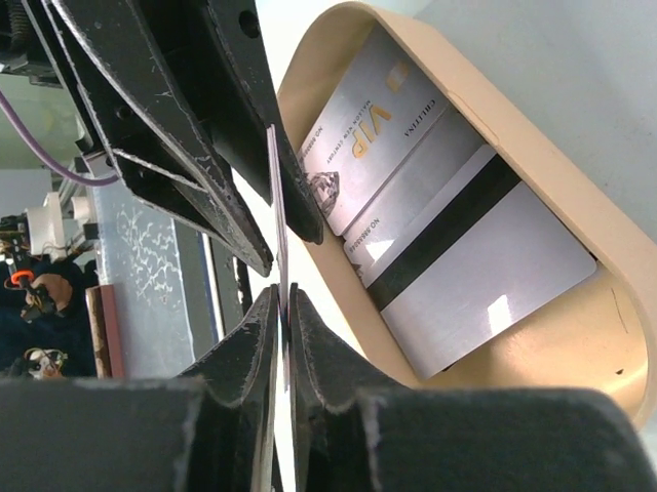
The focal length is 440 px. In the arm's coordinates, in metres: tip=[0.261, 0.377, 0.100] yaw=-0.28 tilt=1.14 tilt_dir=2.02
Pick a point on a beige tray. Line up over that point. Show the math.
Beige tray: at (606, 340)
Spot straight below the gripper: (407, 274)
Error right in the picture ≈ 0.067 m
Error up in the picture ≈ -0.014 m
Picture right, in the arm's axes = (cos(yaw), sin(yaw)) = (cos(-0.28), sin(-0.28)) = (0.961, -0.276)
Picture up, in the arm's axes = (-sin(yaw), cos(yaw)) = (0.276, 0.961)
Move = error right × picture right + error up × picture up = 0.067 × (0.961, -0.276) + (-0.014) × (0.276, 0.961) = (0.061, -0.032) m
New position = tip + move = (0.261, 0.377) + (0.061, -0.032) = (0.322, 0.345) m
Distance to move = √(0.061² + (-0.032)²) = 0.069 m
Lined up before the move (within 0.02 m)? 0.069 ≥ 0.02, so no
